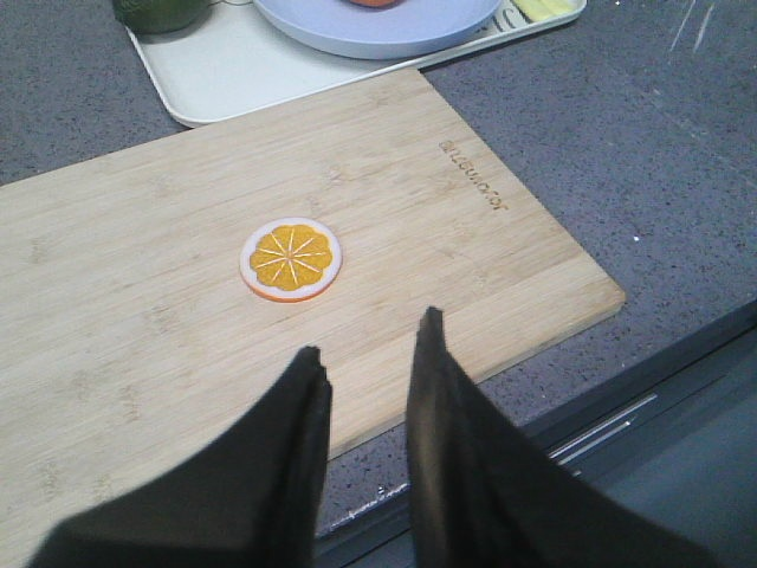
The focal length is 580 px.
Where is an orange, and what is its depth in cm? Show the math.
Position in the image: (290, 259)
Endpoints: (240, 259), (341, 259)
Size in the image = 341 - 240 = 101 px
Real size ~ 5.7 cm
Distance from the camera = focal length * real size / size in the image = 580 * 5.7 / 101 = 32.7 cm
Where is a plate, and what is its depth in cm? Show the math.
Position in the image: (411, 28)
Endpoints: (279, 29), (477, 29)
Size in the image = 477 - 279 = 198 px
Real size ~ 15.8 cm
Distance from the camera = focal length * real size / size in the image = 580 * 15.8 / 198 = 46.3 cm
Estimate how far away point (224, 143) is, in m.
0.39
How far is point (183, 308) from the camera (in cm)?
31.1
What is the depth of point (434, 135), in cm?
40.0
